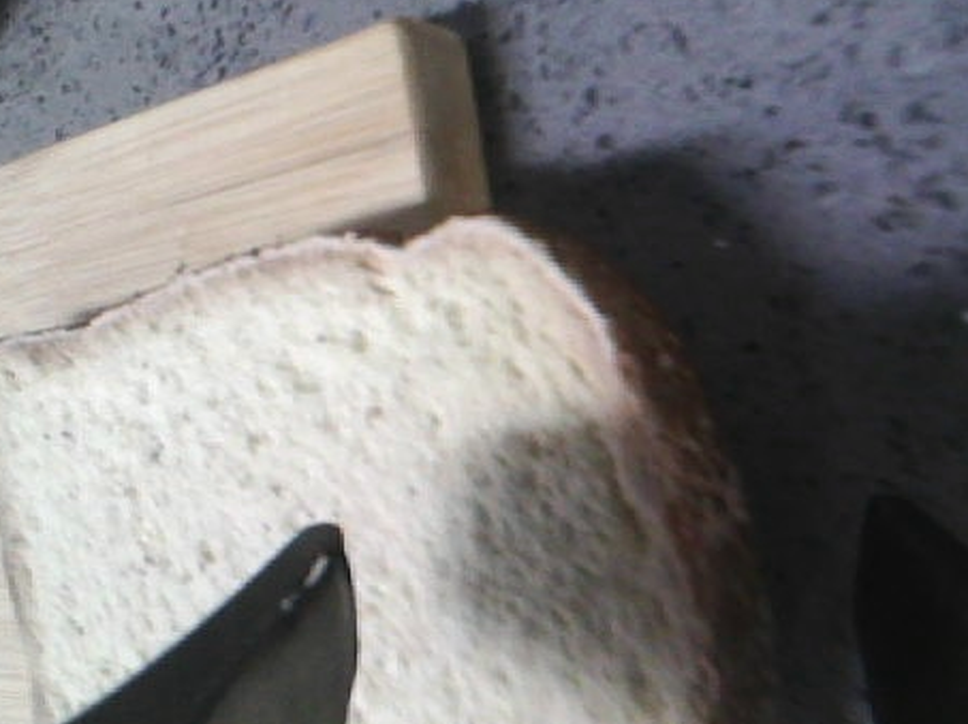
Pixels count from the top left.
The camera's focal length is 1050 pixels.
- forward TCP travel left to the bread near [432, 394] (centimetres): 3
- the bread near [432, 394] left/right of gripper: left
